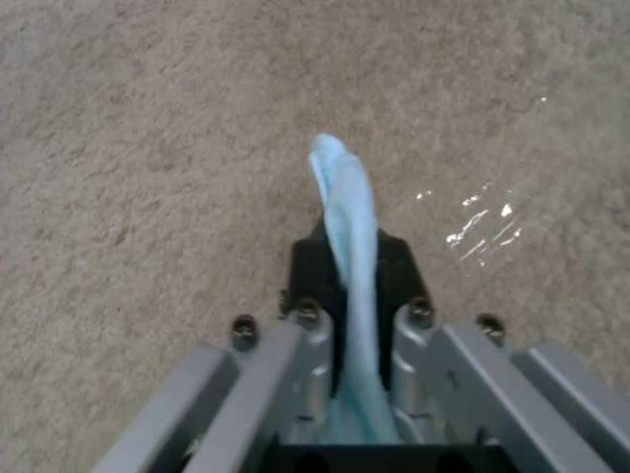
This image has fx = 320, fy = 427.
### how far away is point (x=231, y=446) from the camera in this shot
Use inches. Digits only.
2.1

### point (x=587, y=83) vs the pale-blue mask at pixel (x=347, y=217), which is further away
point (x=587, y=83)

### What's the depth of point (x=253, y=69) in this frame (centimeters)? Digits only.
20.8

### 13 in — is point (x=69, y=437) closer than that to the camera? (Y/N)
Y

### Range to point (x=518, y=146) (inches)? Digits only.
5.8

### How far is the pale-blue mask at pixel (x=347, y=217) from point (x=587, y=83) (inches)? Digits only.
5.3

